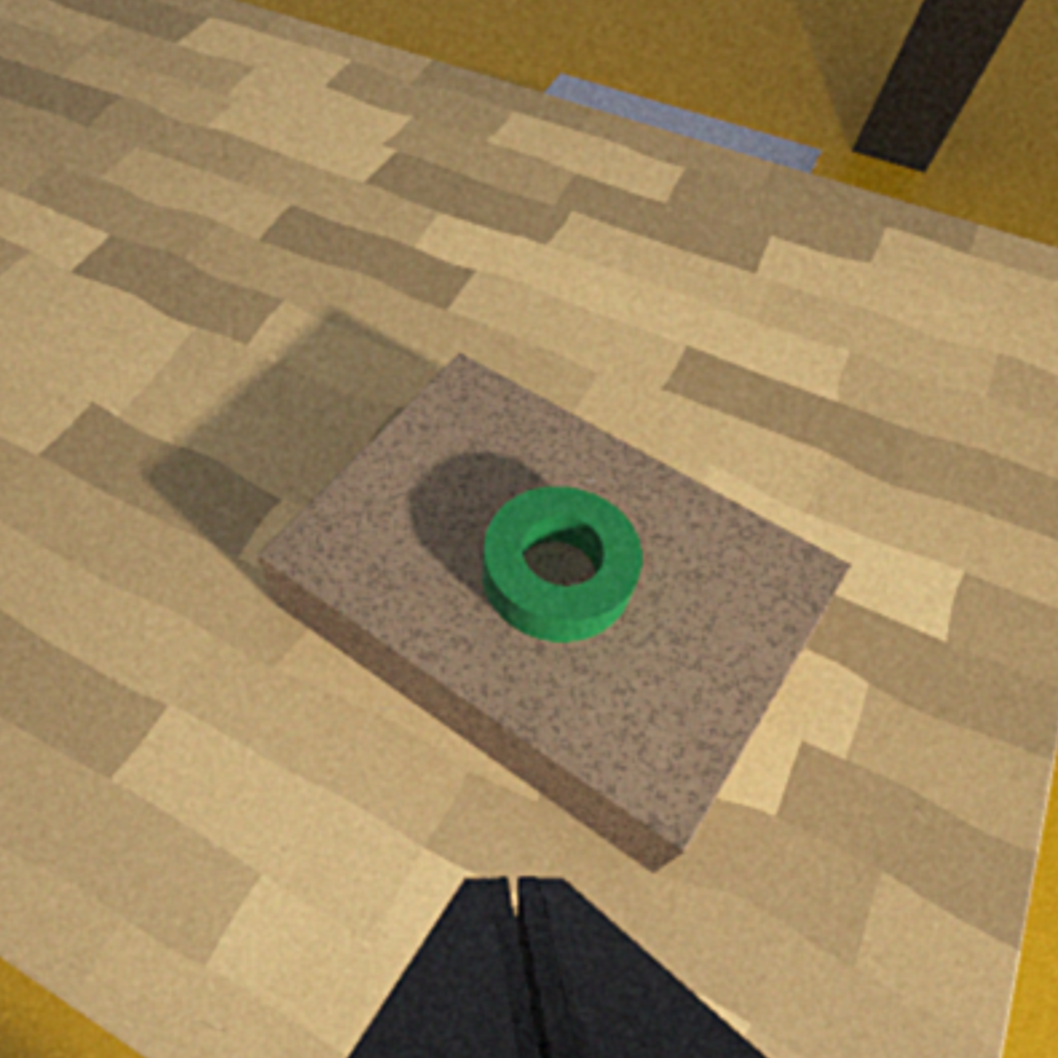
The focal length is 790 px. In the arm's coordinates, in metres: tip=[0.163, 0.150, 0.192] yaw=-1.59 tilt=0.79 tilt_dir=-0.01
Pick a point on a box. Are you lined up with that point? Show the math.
Box: at (520, 697)
Going straight down, the gripper lands at: (457, 993)
Error right in the picture ≈ 0.025 m
Error up in the picture ≈ 0.099 m
Picture right, in the arm's axes = (cos(yaw), sin(yaw)) = (cos(-1.59), sin(-1.59)) = (-0.019, -1.000)
Picture up, in the arm's axes = (-sin(yaw), cos(yaw)) = (1.000, -0.019)
Move = error right × picture right + error up × picture up = 0.025 × (-0.019, -1.000) + 0.099 × (1.000, -0.019) = (0.099, -0.027) m
Goal = tip + move = (0.163, 0.150) + (0.099, -0.027) = (0.262, 0.123) m
Distance to move = √(0.099² + (-0.027)²) = 0.103 m
Lined up (within 0.02 m)? 0.103 ≥ 0.02, so no
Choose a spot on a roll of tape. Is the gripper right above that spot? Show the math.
Roll of tape: at (579, 531)
Going straight down, the gripper lands at: (457, 993)
Error right in the picture ≈ 0.052 m
Error up in the picture ≈ 0.165 m
Picture right, in the arm's axes = (cos(yaw), sin(yaw)) = (cos(-1.59), sin(-1.59)) = (-0.019, -1.000)
Picture up, in the arm's axes = (-sin(yaw), cos(yaw)) = (1.000, -0.019)
Move = error right × picture right + error up × picture up = 0.052 × (-0.019, -1.000) + 0.165 × (1.000, -0.019) = (0.164, -0.055) m
Goal = tip + move = (0.163, 0.150) + (0.164, -0.055) = (0.327, 0.095) m
Distance to move = √(0.164² + (-0.055)²) = 0.173 m
Lined up (within 0.02 m)? 0.173 ≥ 0.02, so no
